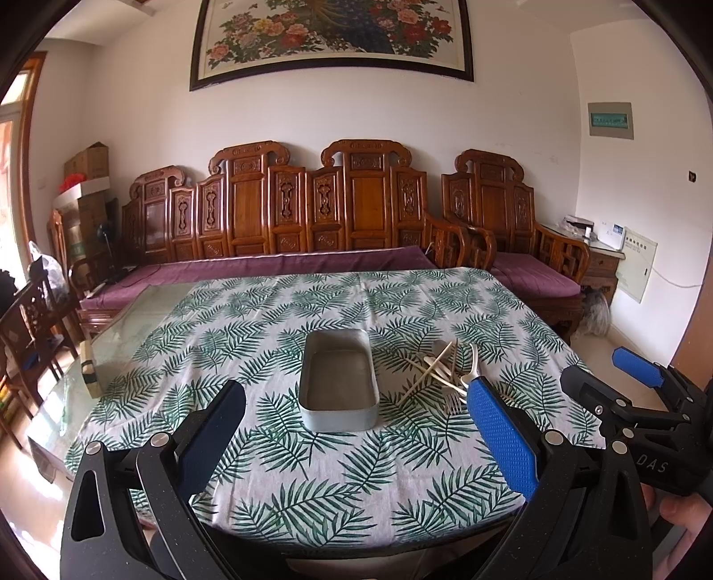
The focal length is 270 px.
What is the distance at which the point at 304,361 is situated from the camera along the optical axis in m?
0.474

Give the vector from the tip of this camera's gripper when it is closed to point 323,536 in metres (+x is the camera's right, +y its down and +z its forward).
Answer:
(-0.039, 0.248, 0.113)

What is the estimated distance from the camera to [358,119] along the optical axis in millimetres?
1356

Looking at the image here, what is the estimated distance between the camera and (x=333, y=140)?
140.4cm

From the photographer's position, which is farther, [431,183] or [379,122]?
[431,183]

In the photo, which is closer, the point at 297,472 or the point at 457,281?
the point at 297,472

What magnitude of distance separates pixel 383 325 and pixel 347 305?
132 millimetres

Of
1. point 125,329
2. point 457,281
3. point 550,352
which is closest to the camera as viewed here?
point 550,352

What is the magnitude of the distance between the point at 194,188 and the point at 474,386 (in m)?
1.846

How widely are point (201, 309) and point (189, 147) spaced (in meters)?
1.329

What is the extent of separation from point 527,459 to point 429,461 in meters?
0.335

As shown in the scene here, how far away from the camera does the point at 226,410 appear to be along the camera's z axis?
96 millimetres

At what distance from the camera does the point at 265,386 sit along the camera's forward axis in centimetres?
47.7

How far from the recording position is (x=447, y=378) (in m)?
0.483

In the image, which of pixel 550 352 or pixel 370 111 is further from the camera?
pixel 370 111

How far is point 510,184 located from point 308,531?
1954mm

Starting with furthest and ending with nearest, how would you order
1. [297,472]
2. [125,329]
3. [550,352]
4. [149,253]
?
1. [149,253]
2. [125,329]
3. [550,352]
4. [297,472]

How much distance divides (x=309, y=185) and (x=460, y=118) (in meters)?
1.060

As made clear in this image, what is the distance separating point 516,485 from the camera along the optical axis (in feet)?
0.205

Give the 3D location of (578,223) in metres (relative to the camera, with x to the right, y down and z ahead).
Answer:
(1.625, -0.585, 1.448)

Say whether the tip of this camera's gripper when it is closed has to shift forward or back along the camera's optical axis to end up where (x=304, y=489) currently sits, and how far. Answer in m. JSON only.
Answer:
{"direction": "forward", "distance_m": 0.172}

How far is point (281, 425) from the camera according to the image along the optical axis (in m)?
0.399

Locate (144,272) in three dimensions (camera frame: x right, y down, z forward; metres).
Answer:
(-1.335, -0.196, 1.342)

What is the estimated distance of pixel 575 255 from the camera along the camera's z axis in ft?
3.907

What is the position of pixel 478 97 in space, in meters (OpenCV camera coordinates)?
(0.809, -1.362, 1.289)

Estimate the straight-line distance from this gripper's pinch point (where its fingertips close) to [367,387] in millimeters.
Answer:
367

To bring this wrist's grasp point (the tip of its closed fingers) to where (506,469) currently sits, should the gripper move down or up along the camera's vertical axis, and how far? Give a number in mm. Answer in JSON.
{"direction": "down", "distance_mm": 23}
